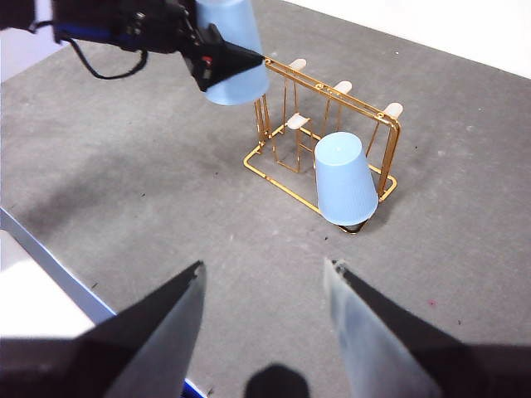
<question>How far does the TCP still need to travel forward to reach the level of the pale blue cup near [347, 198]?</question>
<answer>Roughly 31.7 centimeters ahead of the tips.</answer>
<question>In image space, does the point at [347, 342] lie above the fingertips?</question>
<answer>No.</answer>
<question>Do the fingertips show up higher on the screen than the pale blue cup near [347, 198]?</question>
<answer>No.</answer>
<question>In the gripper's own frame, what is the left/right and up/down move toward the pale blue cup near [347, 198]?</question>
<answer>The gripper should go 9.4 centimeters to the right and 9.6 centimeters down.</answer>
